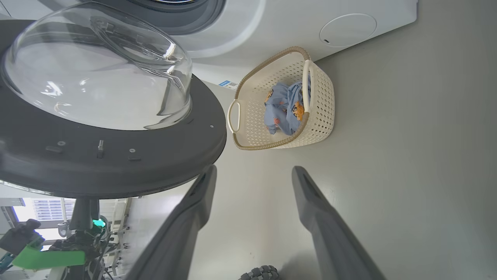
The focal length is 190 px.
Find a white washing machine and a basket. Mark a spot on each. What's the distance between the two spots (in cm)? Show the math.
White washing machine: pixel (231, 32), depth ≈ 44.1 cm
Basket: pixel (287, 67), depth ≈ 49.7 cm
Offset across the image ≈ 15.0 cm
Depth offset = 49.7 - 44.1 = 5.6 cm
Total distance = √(offset across the image² + depth offset²) = √(15.0² + 5.6²) = 16.0 cm
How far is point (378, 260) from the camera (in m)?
0.357
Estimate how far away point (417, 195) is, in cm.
32.4
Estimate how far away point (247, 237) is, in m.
0.695
